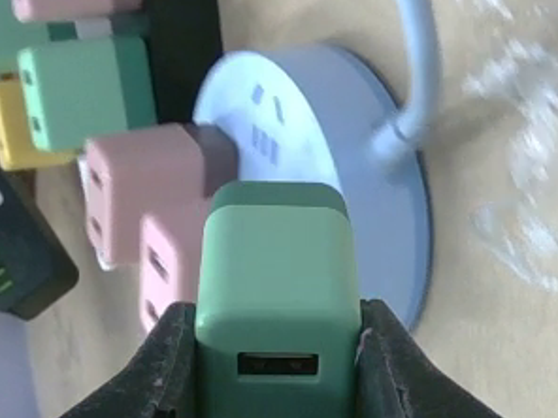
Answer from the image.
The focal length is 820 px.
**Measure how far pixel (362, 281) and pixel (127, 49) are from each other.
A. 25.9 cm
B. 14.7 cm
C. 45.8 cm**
B. 14.7 cm

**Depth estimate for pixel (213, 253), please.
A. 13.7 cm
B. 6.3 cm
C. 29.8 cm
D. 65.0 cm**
A. 13.7 cm

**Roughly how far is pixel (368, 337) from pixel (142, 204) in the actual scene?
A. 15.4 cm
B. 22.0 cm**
A. 15.4 cm

